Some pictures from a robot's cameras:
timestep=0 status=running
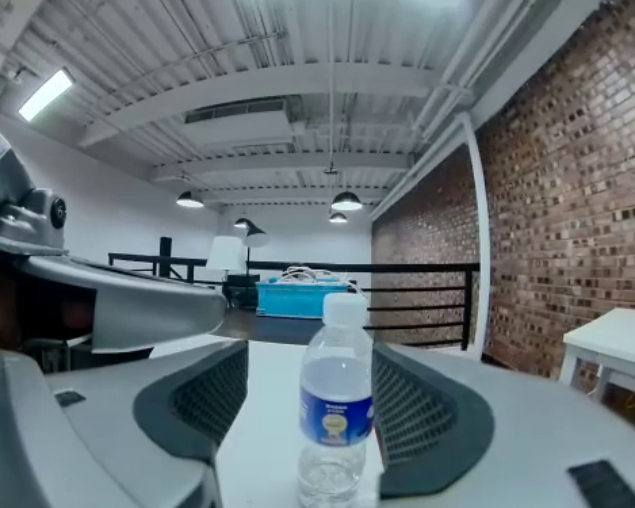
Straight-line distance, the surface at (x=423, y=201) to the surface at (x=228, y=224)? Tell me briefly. Roughly 472 cm in a straight line.
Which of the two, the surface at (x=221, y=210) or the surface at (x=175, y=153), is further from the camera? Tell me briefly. The surface at (x=221, y=210) is further.
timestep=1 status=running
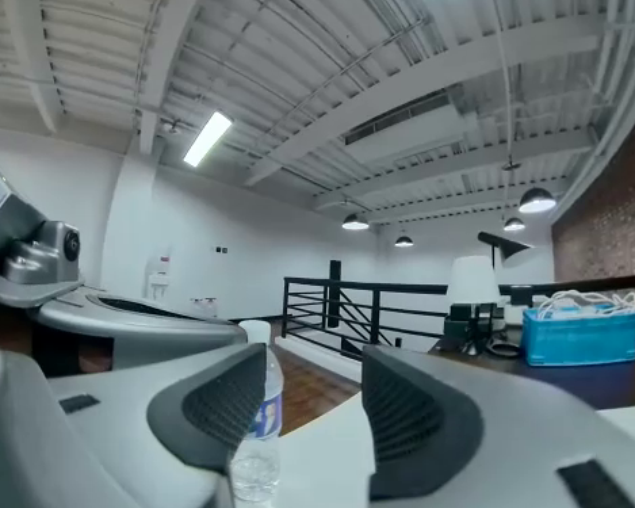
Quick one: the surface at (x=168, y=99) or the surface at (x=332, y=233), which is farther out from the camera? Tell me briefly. The surface at (x=332, y=233) lies farther out.
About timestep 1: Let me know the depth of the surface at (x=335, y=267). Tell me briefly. It's about 346 cm away.
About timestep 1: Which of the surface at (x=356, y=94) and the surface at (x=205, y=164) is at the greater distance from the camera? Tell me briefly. It would be the surface at (x=205, y=164).
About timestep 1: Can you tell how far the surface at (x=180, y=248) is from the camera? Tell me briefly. The surface at (x=180, y=248) sits about 273 cm away.
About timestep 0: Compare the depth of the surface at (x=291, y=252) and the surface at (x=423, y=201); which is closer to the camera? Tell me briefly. The surface at (x=423, y=201), by the look of it.
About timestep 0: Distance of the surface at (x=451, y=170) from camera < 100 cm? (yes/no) no
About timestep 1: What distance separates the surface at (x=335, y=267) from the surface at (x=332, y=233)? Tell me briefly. 157 cm
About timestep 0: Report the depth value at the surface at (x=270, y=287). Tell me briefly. About 84 cm.
